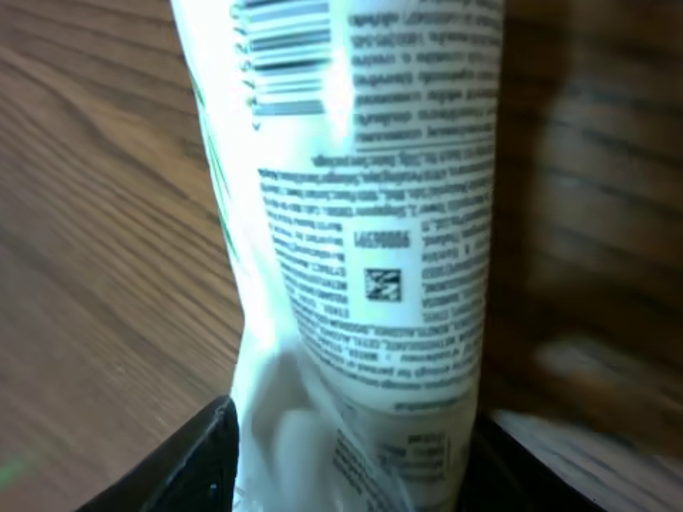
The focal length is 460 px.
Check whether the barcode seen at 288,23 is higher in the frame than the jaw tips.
Yes.

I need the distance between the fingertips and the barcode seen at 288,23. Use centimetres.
Around 7.4 centimetres.

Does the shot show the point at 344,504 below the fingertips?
Yes.

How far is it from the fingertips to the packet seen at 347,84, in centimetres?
Around 6.7 centimetres.

